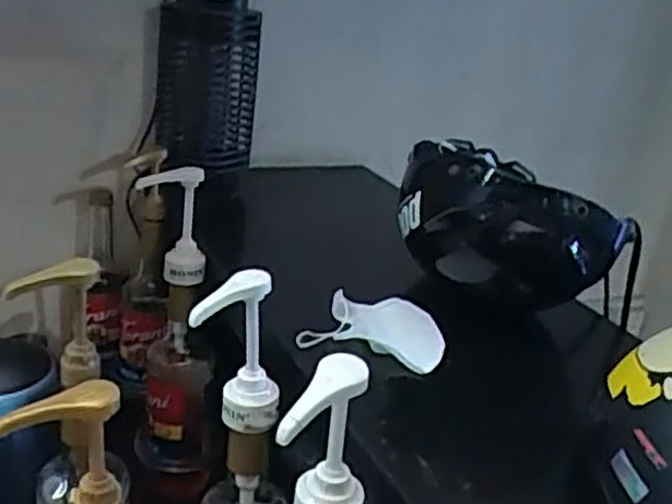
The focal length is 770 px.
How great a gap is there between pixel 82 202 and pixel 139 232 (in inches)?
4.10

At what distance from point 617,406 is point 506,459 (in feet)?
0.878

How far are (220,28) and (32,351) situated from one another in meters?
0.459

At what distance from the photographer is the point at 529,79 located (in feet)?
4.954

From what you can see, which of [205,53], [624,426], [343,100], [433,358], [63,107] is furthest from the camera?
[343,100]

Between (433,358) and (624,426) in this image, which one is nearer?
(624,426)

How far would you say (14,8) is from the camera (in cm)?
88.9

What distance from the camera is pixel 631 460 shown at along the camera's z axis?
48.6 cm

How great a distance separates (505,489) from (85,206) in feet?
2.120

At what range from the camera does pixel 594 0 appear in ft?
4.629

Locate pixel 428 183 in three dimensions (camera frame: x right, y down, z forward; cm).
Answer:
(8.5, -6.3, 71.4)

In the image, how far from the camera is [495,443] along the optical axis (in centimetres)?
77.4

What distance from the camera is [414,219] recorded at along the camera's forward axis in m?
0.727

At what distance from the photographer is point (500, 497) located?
76.1 centimetres

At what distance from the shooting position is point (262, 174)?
3.582 feet

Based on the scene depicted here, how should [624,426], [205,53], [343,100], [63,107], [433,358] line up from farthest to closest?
[343,100] > [63,107] > [205,53] > [433,358] > [624,426]

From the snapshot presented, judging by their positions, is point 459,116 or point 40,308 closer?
point 40,308

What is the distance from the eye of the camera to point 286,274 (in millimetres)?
916

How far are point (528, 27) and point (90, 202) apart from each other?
865mm

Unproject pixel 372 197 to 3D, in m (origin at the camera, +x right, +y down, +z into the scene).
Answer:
(0.055, -0.084, 1.196)

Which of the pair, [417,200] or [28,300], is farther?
[28,300]

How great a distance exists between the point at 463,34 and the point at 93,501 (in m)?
1.152

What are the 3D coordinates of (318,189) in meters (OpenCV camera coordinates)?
(-0.027, -0.094, 1.164)
